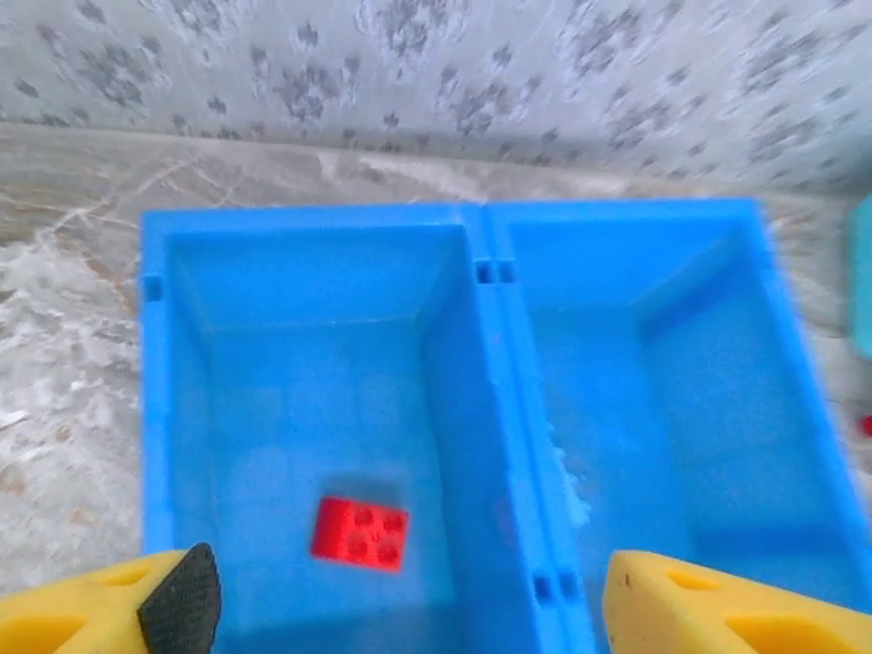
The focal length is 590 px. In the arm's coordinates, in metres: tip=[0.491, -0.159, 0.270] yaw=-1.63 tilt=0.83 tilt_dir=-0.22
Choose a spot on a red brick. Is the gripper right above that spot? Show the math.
Red brick: pixel (360, 532)
Going straight down, the gripper lands at: (328, 586)
Offset right in the picture ≈ 0.014 m
Offset up in the picture ≈ 0.026 m
Picture right, in the arm's axes = (cos(yaw), sin(yaw)) = (cos(-1.63), sin(-1.63)) = (-0.059, -0.998)
Picture up, in the arm's axes = (-sin(yaw), cos(yaw)) = (0.998, -0.059)
Move = offset right × picture right + offset up × picture up = 0.014 × (-0.059, -0.998) + 0.026 × (0.998, -0.059) = (0.025, -0.016) m
Goal = tip + move = (0.491, -0.159) + (0.025, -0.016) = (0.516, -0.175) m
Distance to move = √(0.025² + (-0.016)²) = 0.030 m
Lined up (within 0.02 m)? 0.030 ≥ 0.02, so no
